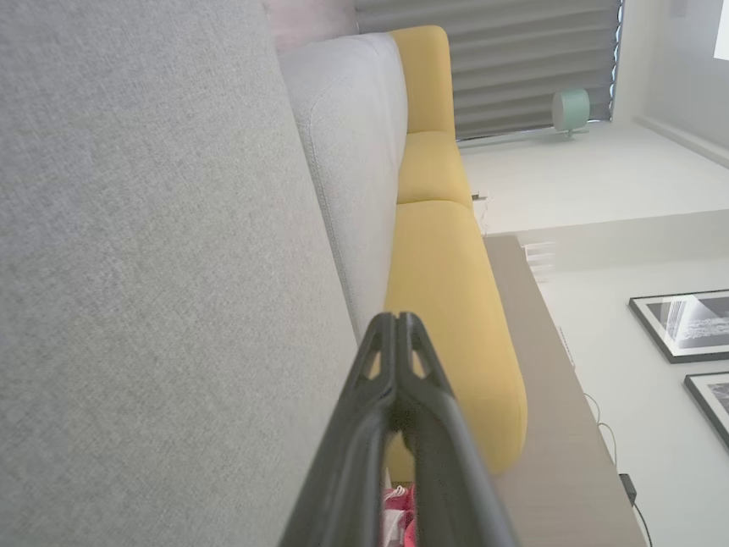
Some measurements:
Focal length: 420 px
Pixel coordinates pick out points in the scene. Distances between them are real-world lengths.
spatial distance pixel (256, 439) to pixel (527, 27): 394.2 cm
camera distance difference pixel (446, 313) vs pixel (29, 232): 94.3 cm
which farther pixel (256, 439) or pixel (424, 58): pixel (424, 58)
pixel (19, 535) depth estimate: 13.9 cm
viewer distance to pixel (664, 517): 106.2 cm
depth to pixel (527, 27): 330.1 cm
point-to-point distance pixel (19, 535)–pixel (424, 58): 302.0 cm
